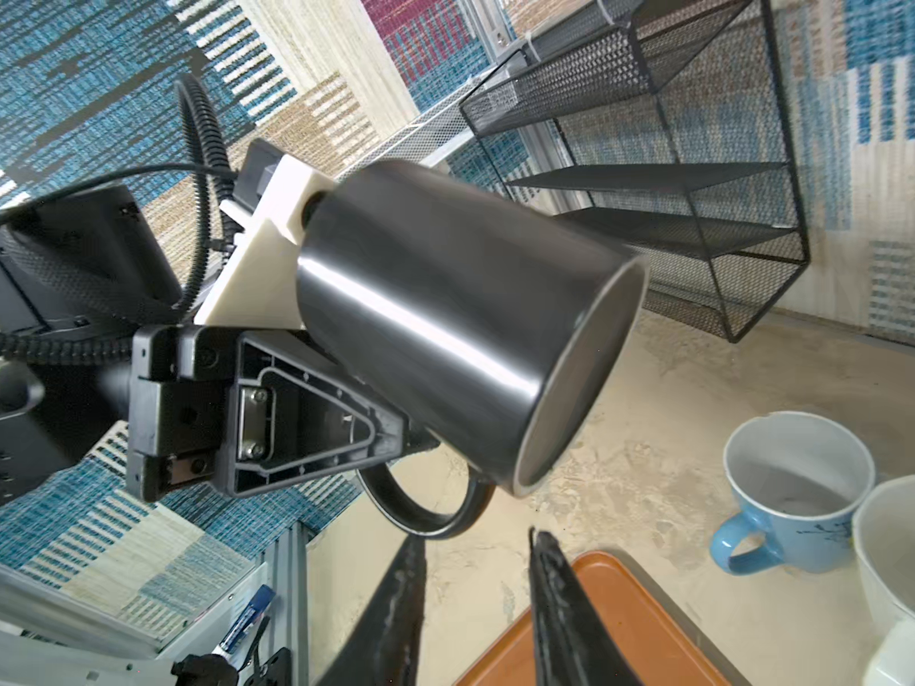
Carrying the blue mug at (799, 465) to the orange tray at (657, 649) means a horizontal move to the left in the frame.
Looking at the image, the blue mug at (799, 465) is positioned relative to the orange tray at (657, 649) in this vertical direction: up.
